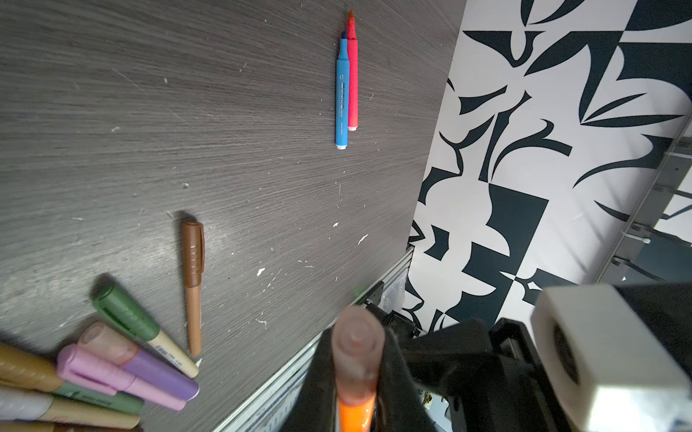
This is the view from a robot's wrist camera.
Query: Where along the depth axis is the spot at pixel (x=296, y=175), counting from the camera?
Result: ~28.5 centimetres
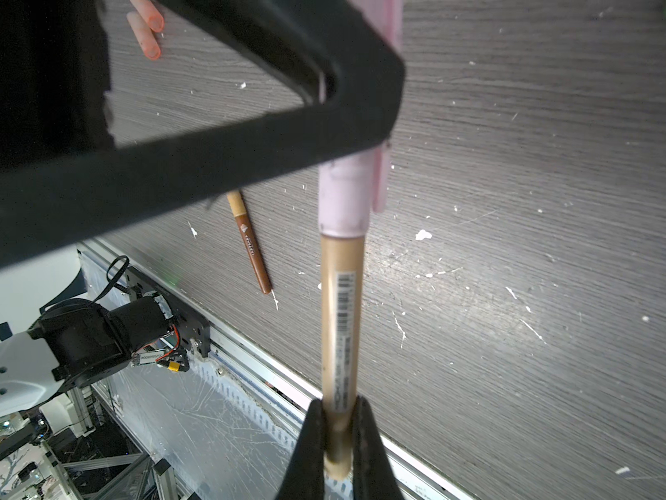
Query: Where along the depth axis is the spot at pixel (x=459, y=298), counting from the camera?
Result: ~19.5 centimetres
